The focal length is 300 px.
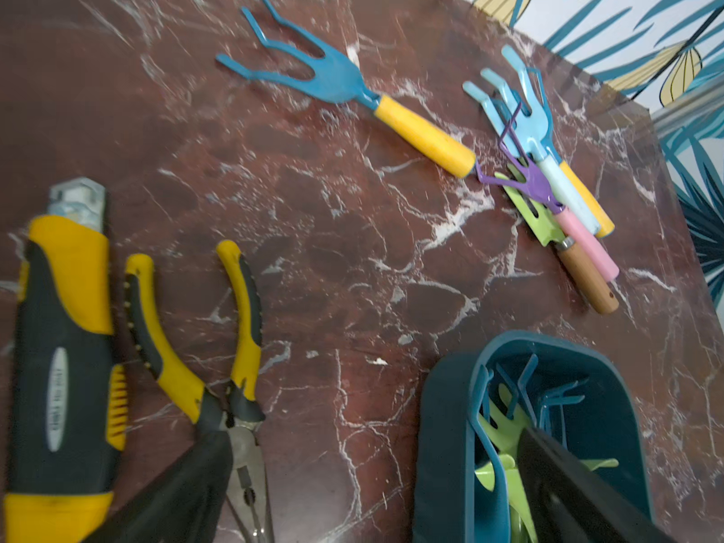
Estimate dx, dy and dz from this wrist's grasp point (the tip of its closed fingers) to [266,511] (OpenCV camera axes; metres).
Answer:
(-0.053, 0.065, 0.064)

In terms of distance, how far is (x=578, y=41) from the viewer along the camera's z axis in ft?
1.463

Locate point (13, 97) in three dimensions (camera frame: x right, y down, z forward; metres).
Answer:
(-0.183, -0.086, 0.167)

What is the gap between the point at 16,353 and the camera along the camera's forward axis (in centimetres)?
13.2

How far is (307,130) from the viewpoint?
237mm

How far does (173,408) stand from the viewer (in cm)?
16.1

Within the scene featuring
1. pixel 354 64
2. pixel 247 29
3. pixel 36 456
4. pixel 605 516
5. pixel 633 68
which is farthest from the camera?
pixel 633 68

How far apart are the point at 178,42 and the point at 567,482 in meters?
0.296

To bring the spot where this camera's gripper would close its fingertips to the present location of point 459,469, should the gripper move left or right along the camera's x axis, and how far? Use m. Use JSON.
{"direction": "right", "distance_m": 0.047}

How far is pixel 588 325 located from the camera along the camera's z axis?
0.330 metres

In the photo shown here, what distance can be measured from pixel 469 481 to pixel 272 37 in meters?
0.315

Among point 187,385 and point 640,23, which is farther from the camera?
point 640,23

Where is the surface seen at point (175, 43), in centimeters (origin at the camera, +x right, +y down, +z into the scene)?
(-12.6, -14.5, 21.0)

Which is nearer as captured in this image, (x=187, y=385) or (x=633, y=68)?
(x=187, y=385)

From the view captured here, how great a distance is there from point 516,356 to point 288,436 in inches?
6.24

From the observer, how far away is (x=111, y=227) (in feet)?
0.559

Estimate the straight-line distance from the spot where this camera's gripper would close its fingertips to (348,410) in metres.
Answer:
0.109

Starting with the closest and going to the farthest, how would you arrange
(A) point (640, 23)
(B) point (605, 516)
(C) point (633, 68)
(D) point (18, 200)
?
(B) point (605, 516) → (D) point (18, 200) → (A) point (640, 23) → (C) point (633, 68)

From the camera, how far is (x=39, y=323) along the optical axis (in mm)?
135

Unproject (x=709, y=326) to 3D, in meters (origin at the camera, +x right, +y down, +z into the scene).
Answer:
(0.555, 0.081, 0.462)

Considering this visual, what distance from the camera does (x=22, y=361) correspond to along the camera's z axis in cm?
13.1

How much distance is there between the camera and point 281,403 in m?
0.183

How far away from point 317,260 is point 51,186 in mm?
144

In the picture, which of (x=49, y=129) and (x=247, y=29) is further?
(x=247, y=29)

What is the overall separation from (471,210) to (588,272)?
0.490ft

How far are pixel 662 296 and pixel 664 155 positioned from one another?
366mm

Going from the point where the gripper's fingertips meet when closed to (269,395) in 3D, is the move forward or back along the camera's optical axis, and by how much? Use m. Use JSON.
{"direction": "forward", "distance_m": 0.086}
